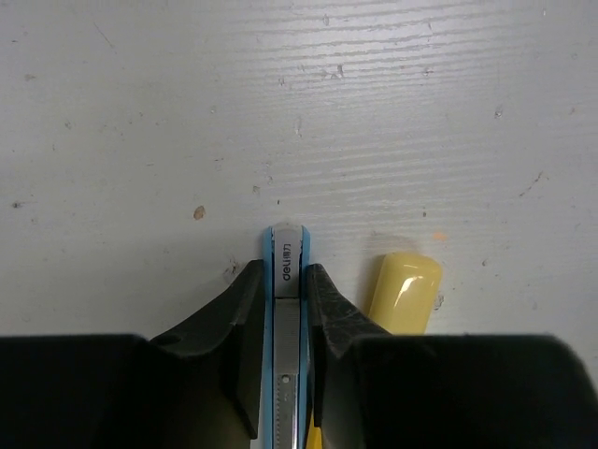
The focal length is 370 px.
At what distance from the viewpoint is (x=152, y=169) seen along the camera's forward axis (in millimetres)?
143

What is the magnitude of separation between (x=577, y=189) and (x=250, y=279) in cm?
14.6

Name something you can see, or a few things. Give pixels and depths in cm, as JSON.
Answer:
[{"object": "blue pen", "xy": [288, 246], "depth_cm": 14.9}, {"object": "yellow highlighter", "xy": [404, 291], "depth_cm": 14.2}]

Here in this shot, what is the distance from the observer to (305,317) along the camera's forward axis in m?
0.09

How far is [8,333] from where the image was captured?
0.15 m

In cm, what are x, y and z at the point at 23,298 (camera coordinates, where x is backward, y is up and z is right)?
(-14.7, -2.8, -11.3)

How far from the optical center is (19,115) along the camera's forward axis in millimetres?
136

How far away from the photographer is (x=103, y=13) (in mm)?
133

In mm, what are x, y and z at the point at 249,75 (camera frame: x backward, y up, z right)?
(-140, 59, -20)

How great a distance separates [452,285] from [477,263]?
0.048ft

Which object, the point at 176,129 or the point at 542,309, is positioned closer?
the point at 176,129

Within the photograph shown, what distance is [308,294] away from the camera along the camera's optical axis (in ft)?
0.35

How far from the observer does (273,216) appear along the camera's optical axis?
149mm

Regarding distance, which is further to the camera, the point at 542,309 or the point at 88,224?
the point at 542,309

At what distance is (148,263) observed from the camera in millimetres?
148

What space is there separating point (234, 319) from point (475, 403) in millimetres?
65

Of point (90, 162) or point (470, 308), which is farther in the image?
point (470, 308)

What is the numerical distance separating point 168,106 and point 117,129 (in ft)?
0.07
